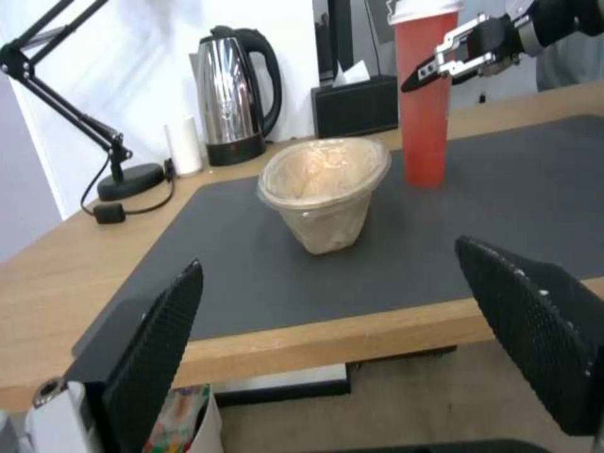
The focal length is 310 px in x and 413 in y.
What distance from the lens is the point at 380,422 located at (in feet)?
3.713

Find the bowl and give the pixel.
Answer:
(324, 188)

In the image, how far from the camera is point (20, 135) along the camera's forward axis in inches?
33.63

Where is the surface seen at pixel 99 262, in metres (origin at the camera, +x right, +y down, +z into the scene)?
(-0.262, 0.033, 0.397)

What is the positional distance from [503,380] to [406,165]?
107.6 centimetres

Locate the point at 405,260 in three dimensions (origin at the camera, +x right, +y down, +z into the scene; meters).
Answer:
(0.099, 0.022, 0.290)

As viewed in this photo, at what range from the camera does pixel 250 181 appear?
0.581m

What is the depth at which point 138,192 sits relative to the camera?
0.658 meters

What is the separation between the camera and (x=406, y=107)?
16.34 inches

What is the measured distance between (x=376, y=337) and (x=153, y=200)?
52.3 cm

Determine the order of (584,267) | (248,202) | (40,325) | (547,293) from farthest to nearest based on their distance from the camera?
(248,202) → (40,325) → (584,267) → (547,293)

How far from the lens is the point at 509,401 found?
3.612ft

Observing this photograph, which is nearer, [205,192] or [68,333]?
[68,333]

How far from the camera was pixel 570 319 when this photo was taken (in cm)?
7.3

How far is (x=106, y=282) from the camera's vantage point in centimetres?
35.1

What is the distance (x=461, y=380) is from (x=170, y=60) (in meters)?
1.310

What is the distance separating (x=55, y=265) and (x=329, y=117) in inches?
21.99

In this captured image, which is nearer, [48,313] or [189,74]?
[48,313]
